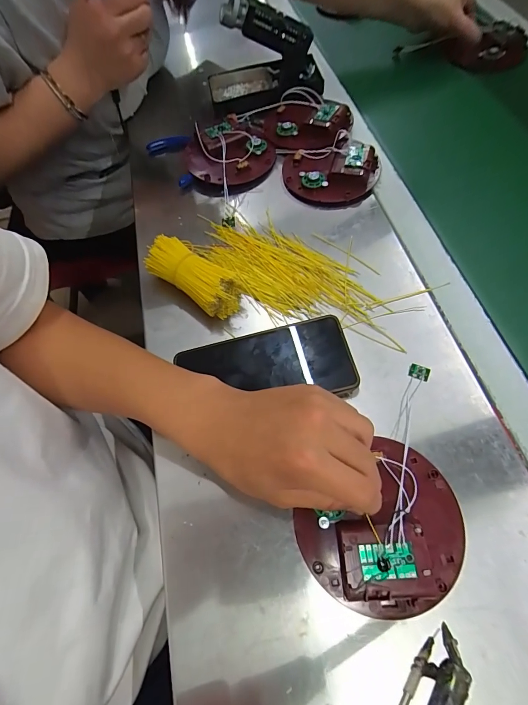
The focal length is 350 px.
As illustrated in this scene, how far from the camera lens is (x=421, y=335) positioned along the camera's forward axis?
32.9 cm

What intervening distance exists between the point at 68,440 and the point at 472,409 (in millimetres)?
339

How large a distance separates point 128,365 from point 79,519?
0.12 metres

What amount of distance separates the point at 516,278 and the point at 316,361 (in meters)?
0.85

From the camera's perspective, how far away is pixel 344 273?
0.37m

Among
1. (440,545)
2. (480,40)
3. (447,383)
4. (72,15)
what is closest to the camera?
(440,545)

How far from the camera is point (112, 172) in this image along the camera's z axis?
618 mm

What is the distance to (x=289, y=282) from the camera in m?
0.36

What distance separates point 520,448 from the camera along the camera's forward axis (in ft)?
0.92

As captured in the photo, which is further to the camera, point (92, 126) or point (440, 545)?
point (92, 126)

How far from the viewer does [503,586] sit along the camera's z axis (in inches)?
9.73

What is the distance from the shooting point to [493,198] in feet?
2.50

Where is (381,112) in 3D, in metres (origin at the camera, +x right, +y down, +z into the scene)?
(0.219, -0.449, 0.648)

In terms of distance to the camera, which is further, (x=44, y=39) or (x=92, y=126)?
(x=92, y=126)

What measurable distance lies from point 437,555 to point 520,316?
919 mm

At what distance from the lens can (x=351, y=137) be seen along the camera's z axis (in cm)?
45.1

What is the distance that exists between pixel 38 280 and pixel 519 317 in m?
1.09

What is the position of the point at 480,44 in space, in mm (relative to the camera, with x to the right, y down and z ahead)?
(314, -446, 503)

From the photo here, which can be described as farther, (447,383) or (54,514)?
(447,383)

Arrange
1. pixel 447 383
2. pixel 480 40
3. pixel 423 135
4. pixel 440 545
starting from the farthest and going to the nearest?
pixel 423 135 > pixel 480 40 > pixel 447 383 > pixel 440 545

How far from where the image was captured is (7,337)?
27.2cm

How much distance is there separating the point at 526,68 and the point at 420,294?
1.544 ft

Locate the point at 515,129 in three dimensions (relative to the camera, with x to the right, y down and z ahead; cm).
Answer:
(45.4, -40.2, 62.6)
